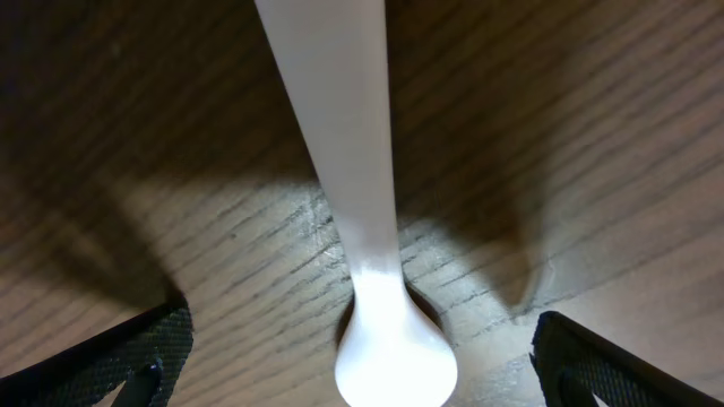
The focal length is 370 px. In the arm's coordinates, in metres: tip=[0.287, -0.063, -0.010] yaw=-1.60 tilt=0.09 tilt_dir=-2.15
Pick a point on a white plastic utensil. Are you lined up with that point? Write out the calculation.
White plastic utensil: at (396, 369)
Where the gripper would land: (357, 331)
Offset right in the image ≈ 0.011 m
Offset up in the image ≈ -0.013 m
Image right, in the arm's axes = (cos(yaw), sin(yaw)) = (cos(-1.60), sin(-1.60)) = (-0.029, -1.000)
Image up, in the arm's axes = (-sin(yaw), cos(yaw)) = (1.000, -0.029)
Move = offset right × image right + offset up × image up = 0.011 × (-0.029, -1.000) + (-0.013) × (1.000, -0.029) = (-0.013, -0.011) m
Goal = tip + move = (0.287, -0.063) + (-0.013, -0.011) = (0.274, -0.074) m
Length of the move = √((-0.013)² + (-0.011)²) = 0.017 m
Lined up (within 0.02 m)? 0.017 < 0.02, so yes
